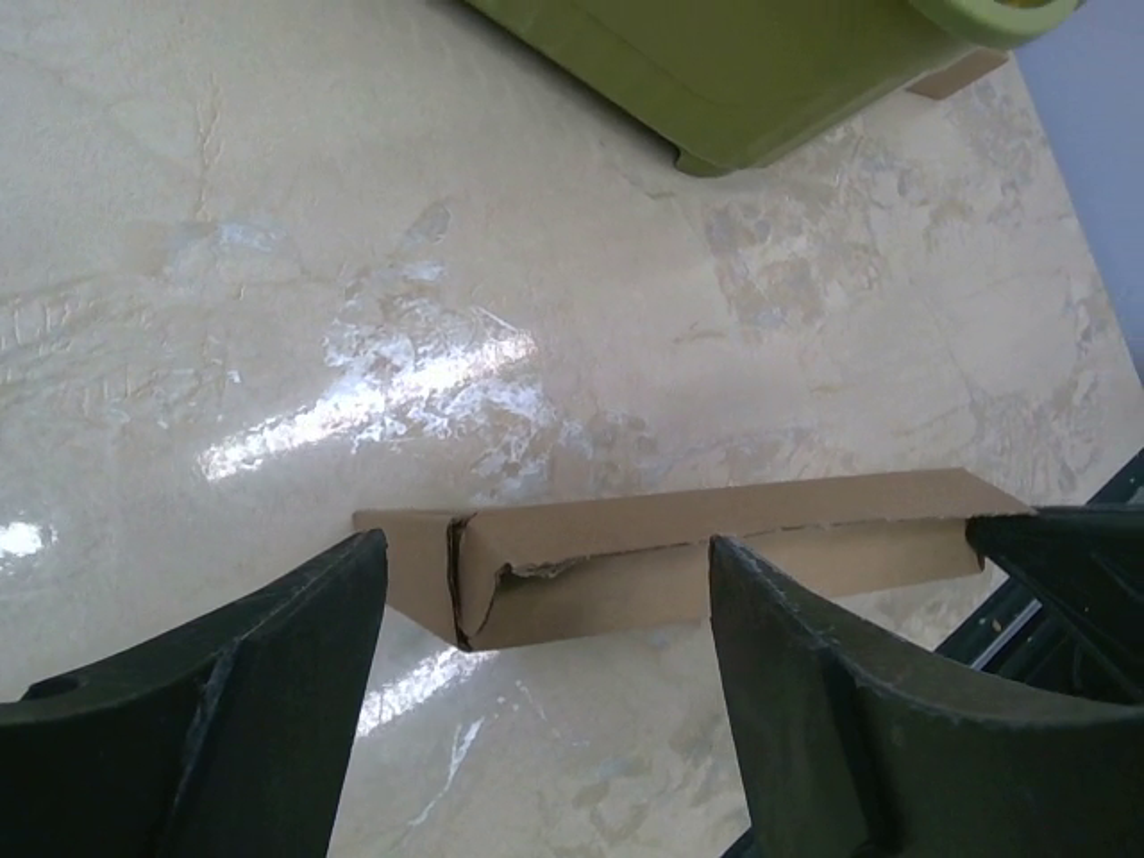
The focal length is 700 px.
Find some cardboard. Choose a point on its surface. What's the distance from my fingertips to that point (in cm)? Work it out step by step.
Where the fingertips would meet: pixel (544, 550), depth ≈ 14.8 cm
Cardboard: pixel (490, 580), depth ≈ 15.9 cm
Forward = object depth − fingertip depth = 15.9 − 14.8 = 1.1 cm
Right of the fingertips ≈ -1.3 cm
Down from the fingertips ≈ 0.9 cm
Straight-line distance = √(forward² + right² + down²) = √(1.1² + (-1.3)² + 0.9²) = 1.9 cm
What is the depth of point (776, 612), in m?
0.10
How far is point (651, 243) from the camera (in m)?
0.37
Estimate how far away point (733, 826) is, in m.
0.34
